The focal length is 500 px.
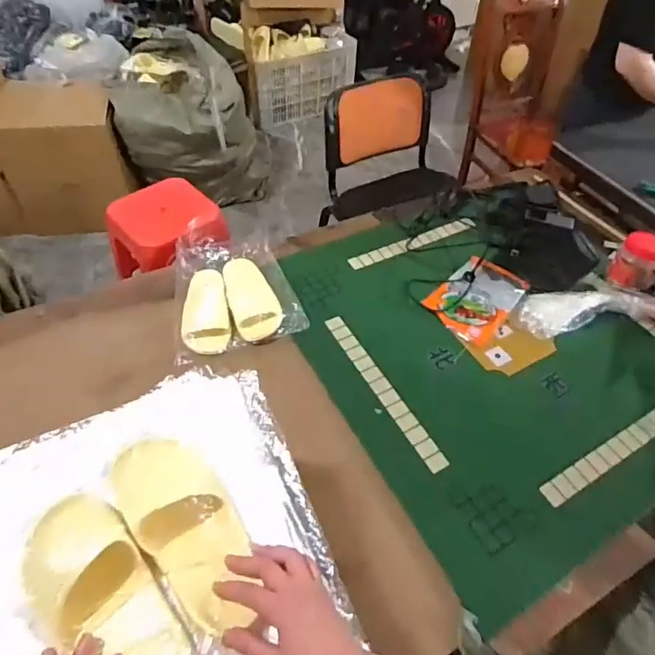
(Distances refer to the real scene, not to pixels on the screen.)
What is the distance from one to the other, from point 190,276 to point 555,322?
2.884 feet

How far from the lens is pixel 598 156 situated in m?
1.93

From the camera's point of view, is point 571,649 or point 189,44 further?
point 189,44

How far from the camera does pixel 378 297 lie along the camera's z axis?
1245 millimetres

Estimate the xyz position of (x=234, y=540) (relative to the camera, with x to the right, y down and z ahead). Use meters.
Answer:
(-0.105, 0.240, 0.609)

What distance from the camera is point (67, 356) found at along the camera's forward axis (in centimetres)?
109.2

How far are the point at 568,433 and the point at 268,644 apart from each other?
0.76m

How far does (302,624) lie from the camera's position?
539 mm

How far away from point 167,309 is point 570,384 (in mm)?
934

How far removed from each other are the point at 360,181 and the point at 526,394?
1.91 m

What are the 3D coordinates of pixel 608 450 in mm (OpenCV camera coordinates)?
(561, 242, 1013)

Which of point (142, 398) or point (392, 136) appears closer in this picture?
point (142, 398)

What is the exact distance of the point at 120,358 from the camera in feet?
3.64

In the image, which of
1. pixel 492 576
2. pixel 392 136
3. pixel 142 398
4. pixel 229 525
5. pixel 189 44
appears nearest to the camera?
pixel 229 525

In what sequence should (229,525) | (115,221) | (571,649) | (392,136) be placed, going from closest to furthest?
1. (229,525)
2. (571,649)
3. (115,221)
4. (392,136)

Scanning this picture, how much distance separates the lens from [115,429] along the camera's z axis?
0.68 metres

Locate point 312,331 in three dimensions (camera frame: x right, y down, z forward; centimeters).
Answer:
(-3.2, 0.4, 114.6)

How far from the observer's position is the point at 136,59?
84.10 inches

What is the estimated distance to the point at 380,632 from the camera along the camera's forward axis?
2.684ft

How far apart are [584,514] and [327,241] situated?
2.842 ft

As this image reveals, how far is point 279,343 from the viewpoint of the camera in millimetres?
1115

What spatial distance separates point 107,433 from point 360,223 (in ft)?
3.05

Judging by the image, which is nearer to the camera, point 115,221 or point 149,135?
point 115,221
